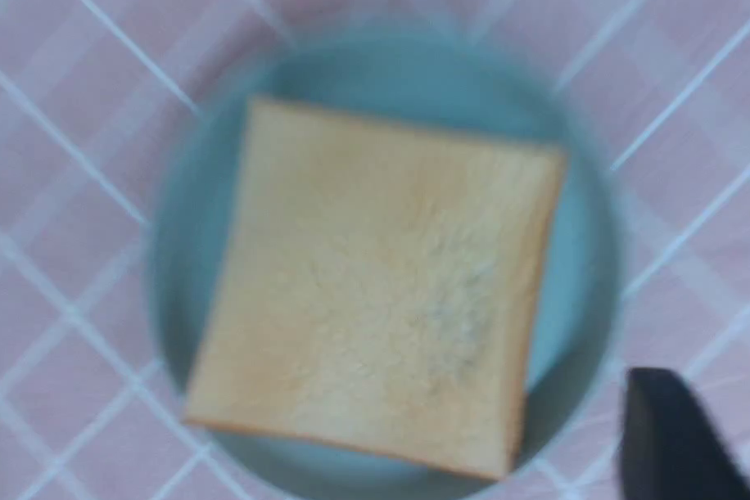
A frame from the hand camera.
Input: Distance from the mint-green plate located at (417, 76) to the toast slice located at (362, 357)?
Output: roughly 0.129 metres
Input: I need the width of the toast slice.
Output: The toast slice: about 0.126 metres.
Input: The mint-green plate — depth?
Output: It's about 0.334 metres away.
